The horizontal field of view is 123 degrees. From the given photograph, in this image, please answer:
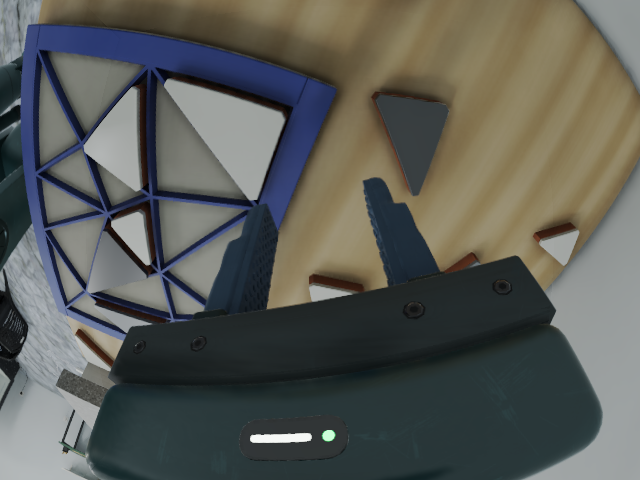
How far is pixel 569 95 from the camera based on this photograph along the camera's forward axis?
160mm

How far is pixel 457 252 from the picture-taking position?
0.249m

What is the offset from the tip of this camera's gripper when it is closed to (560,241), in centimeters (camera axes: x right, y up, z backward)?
(23.7, -1.8, -7.4)

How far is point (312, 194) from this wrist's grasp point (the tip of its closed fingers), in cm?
6.6

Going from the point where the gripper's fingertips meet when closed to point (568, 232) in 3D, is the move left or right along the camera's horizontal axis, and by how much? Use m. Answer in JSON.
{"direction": "right", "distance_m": 0.245}

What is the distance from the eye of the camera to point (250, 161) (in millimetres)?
170

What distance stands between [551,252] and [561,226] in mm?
29

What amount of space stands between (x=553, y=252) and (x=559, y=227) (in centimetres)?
2.6

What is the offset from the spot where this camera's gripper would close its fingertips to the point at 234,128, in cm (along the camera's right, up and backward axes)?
(-4.8, 4.7, -0.6)

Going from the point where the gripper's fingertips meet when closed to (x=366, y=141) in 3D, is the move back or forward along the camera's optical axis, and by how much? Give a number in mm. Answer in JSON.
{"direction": "forward", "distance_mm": 41}

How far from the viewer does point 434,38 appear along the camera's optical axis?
15.0cm

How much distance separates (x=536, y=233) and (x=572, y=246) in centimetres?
5.3

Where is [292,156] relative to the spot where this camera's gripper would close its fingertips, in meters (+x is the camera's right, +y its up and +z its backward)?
(-0.016, 0.035, -0.026)

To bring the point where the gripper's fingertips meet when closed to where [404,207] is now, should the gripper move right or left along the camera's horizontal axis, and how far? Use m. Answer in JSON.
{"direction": "right", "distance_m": 0.034}

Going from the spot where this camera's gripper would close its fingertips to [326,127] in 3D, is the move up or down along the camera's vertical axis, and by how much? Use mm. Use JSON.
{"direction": "up", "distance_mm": 58}

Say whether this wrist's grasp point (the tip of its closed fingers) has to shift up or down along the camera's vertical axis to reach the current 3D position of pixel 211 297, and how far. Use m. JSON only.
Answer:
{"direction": "down", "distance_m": 0.037}

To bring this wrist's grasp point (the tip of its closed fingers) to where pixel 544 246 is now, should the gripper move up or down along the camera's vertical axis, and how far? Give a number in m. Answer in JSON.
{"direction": "down", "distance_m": 0.023}

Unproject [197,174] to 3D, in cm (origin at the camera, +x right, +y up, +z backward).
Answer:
(-8.4, 4.5, -18.9)

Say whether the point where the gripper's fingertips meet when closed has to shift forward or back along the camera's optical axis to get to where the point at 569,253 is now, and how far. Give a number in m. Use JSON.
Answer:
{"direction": "forward", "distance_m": 0.083}

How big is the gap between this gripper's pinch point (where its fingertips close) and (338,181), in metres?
0.065
